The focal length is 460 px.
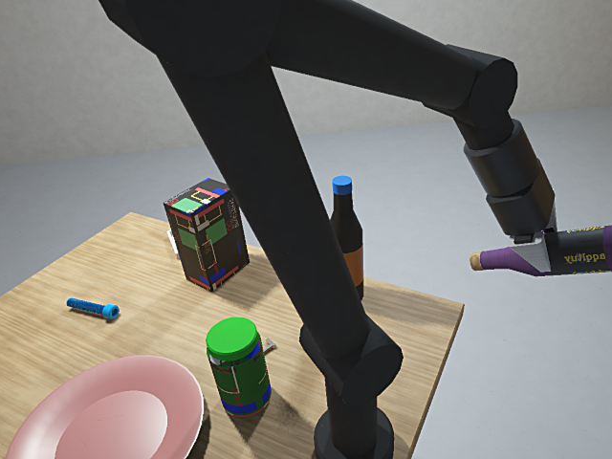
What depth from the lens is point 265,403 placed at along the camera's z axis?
25.32 inches

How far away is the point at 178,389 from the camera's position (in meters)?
0.676

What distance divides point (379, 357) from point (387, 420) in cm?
18.4

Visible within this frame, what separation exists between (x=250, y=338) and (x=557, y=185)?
99.28 inches

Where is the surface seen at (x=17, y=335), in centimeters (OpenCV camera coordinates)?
(-48.3, 17.8, 81.9)

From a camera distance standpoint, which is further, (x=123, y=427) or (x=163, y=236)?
(x=163, y=236)

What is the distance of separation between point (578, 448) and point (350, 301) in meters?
1.347

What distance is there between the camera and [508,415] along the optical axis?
1.439 m

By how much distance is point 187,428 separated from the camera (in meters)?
0.620

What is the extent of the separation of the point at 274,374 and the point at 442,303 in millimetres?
307

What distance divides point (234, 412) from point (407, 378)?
0.814ft

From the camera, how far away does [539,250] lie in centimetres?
56.3

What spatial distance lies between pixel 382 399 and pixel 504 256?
27.1 cm

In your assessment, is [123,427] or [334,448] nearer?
[334,448]

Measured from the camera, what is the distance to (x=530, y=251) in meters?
0.572

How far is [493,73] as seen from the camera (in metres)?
0.468

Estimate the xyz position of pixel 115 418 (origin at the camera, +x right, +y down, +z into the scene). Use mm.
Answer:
(-261, 260, 658)

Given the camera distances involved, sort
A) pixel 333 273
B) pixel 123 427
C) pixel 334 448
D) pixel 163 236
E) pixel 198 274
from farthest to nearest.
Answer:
pixel 163 236, pixel 198 274, pixel 123 427, pixel 334 448, pixel 333 273

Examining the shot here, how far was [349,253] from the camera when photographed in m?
0.737

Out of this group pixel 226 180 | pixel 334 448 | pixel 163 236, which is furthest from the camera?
pixel 163 236

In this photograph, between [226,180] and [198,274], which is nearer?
[226,180]

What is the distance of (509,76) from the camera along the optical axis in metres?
0.483

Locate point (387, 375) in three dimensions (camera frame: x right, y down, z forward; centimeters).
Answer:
(8.3, 14.8, 46.4)
